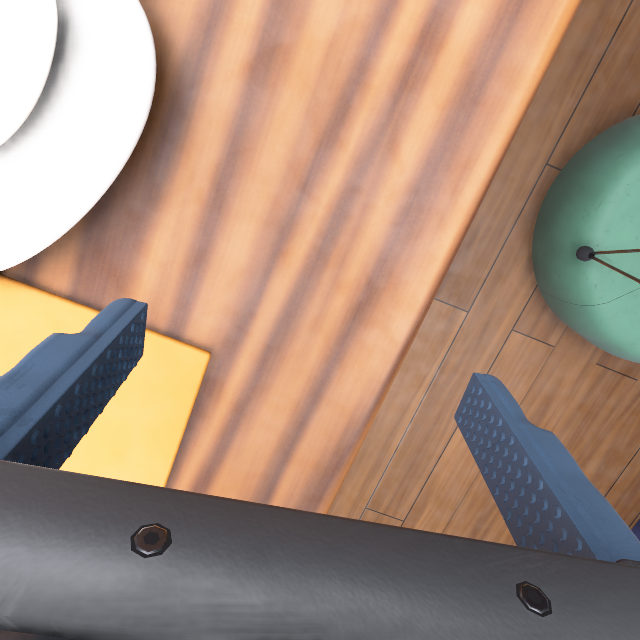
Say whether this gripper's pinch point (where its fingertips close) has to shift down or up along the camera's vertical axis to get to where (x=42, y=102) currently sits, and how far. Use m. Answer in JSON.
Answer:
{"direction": "up", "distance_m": 0.130}

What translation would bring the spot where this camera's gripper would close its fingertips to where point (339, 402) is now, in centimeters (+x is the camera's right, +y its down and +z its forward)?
(1.8, 4.7, 18.3)

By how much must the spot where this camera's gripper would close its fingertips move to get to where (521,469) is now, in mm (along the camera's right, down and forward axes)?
(56, 24, -35)

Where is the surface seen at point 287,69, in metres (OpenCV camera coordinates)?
(-0.020, -0.151, 0.268)

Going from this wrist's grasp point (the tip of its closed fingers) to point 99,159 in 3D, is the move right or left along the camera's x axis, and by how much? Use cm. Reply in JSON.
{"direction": "left", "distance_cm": 12.0}

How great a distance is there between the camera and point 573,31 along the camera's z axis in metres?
0.90

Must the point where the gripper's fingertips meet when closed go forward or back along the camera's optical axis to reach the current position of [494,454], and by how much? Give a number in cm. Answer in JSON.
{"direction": "back", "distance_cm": 2.2}

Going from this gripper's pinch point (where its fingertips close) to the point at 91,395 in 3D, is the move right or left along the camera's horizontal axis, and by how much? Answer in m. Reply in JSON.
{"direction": "left", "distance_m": 0.053}

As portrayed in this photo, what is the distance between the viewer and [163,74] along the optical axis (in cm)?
27.0

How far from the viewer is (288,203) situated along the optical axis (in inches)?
11.48

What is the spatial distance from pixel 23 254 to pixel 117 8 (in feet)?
0.49

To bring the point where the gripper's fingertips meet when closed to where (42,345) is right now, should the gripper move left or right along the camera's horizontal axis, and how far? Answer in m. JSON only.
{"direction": "left", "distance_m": 0.063}

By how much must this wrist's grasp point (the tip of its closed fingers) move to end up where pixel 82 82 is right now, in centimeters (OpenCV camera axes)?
(-12.2, -14.0, 8.1)

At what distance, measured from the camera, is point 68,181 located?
9.84 inches

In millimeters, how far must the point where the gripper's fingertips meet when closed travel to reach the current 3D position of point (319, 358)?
173

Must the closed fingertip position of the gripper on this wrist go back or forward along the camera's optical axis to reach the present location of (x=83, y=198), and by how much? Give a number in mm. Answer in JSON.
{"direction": "forward", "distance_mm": 104}

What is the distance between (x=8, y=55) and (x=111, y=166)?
0.208 feet

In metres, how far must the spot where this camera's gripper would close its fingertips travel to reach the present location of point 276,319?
0.17

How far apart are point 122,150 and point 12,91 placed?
0.05m

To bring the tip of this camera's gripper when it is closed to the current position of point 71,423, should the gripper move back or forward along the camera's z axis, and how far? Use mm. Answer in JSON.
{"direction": "back", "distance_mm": 53}
